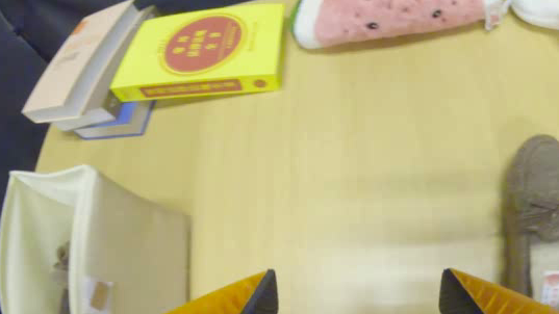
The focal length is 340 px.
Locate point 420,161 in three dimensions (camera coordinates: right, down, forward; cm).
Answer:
(14.9, 0.7, 33.6)

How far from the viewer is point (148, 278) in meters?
0.314

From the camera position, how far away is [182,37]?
0.491m

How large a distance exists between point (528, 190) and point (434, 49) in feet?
0.904

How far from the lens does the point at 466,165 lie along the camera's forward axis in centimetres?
31.5

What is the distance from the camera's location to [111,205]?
29.2 cm

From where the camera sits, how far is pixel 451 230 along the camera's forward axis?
0.288 meters

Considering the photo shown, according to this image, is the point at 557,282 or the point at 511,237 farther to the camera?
the point at 511,237

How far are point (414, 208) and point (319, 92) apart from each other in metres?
0.213

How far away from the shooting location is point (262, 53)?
0.442 metres

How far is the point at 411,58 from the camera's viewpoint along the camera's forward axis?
0.409 metres

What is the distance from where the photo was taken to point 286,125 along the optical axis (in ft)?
1.368

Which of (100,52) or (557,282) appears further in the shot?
(100,52)

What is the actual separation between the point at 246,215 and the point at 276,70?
215mm

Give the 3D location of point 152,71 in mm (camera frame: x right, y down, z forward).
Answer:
(-198, -139, 465)

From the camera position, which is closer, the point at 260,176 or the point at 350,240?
the point at 350,240

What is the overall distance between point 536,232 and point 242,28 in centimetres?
48.0
